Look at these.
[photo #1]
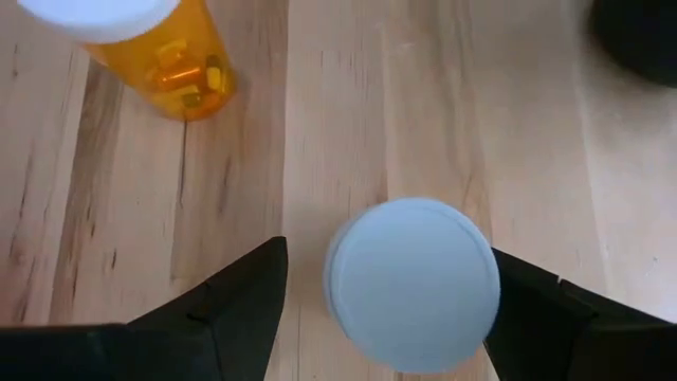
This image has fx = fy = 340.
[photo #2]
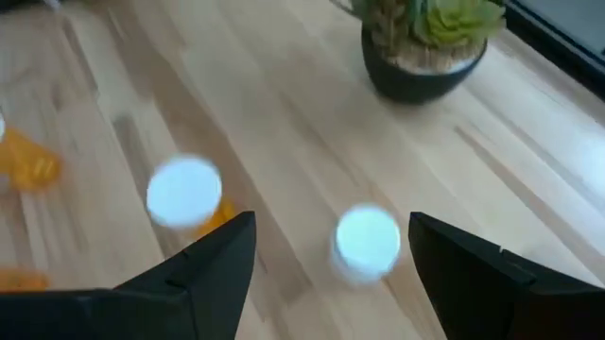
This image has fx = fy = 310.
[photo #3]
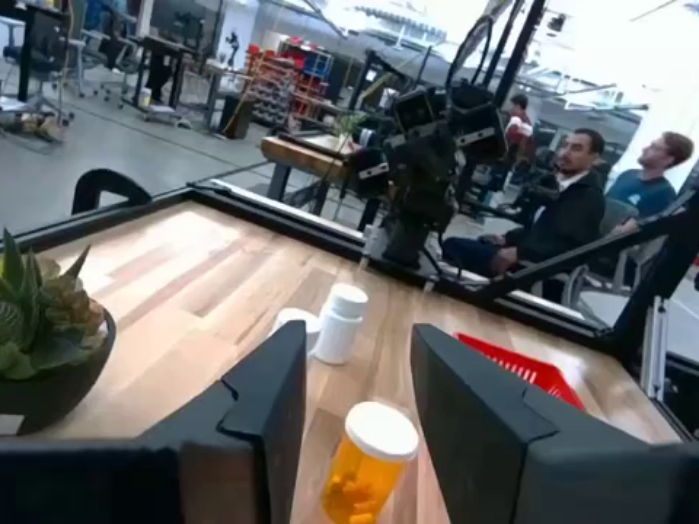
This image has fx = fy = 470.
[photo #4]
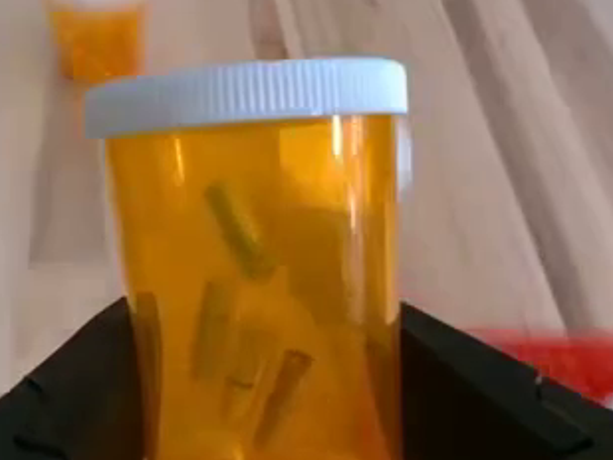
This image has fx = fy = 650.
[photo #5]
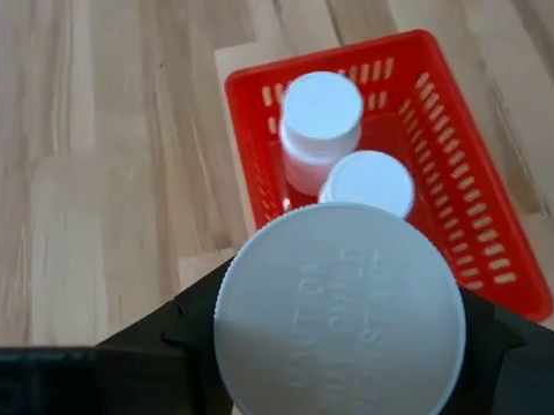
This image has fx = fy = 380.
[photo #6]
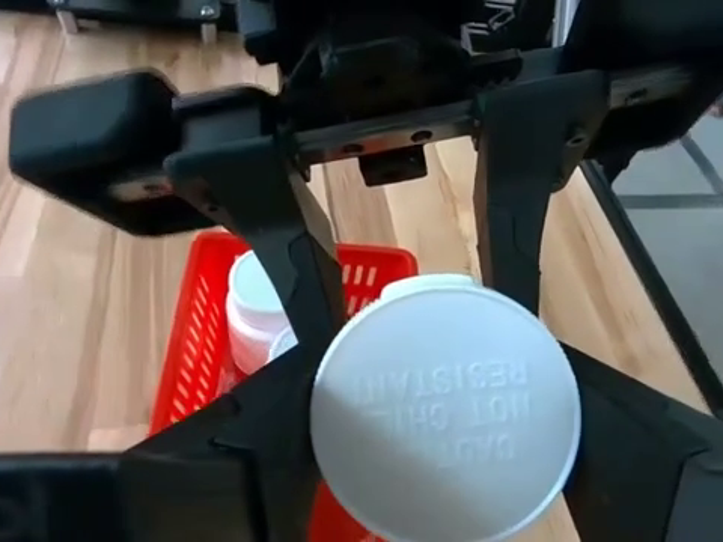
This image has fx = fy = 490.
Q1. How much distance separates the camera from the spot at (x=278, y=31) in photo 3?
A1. 4.514 m

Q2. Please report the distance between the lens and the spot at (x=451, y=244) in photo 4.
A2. 0.286 m

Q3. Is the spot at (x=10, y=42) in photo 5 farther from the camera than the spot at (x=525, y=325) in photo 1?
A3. yes

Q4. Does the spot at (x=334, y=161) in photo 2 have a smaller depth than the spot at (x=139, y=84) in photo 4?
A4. no

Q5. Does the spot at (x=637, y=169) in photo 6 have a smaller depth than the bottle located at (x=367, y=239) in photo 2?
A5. no

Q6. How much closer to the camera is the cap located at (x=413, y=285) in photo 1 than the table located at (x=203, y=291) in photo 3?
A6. 0.433 m

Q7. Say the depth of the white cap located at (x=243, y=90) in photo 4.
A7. 0.072 m

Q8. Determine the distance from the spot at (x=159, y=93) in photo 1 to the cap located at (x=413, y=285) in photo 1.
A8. 0.114 m

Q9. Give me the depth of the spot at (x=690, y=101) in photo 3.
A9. 3.741 m

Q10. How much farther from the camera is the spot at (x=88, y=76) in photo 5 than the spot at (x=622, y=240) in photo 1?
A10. 0.124 m

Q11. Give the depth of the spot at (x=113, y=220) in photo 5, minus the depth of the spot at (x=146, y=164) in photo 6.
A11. 0.100 m

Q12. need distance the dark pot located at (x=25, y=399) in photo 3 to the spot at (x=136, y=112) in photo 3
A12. 5.563 m

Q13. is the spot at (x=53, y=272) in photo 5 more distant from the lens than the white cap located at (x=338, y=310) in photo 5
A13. yes

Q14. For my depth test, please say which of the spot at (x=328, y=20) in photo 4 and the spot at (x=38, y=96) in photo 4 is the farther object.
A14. the spot at (x=328, y=20) in photo 4

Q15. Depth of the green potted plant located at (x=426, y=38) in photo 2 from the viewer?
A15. 0.234 m

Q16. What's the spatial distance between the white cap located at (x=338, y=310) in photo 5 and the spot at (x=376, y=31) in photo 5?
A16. 0.252 m

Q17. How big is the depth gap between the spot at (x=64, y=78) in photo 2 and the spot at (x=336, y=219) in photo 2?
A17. 0.071 m

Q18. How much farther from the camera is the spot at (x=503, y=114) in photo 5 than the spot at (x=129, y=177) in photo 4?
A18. 0.158 m

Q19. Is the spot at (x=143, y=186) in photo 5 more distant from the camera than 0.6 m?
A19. no

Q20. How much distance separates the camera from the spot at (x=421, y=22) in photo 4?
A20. 0.334 m

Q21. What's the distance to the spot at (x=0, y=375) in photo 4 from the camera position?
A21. 0.221 m

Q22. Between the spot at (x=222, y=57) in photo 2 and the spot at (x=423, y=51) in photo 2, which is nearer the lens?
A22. the spot at (x=423, y=51) in photo 2

